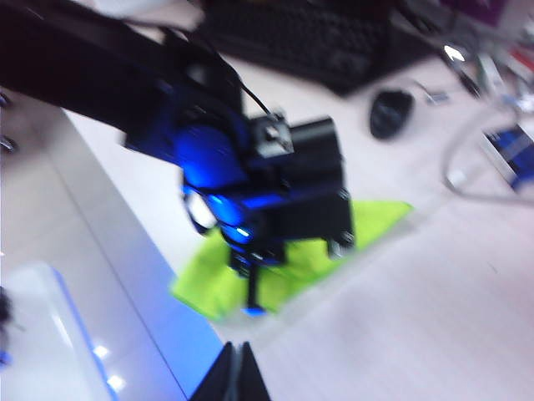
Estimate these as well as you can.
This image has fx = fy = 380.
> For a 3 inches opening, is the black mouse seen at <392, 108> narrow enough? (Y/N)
Y
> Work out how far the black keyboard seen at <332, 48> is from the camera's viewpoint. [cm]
Roughly 64.0 centimeters.
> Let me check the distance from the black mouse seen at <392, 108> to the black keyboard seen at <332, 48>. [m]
Around 0.163 meters, point to point.
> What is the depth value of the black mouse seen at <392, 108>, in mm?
Close to 560 millimeters.
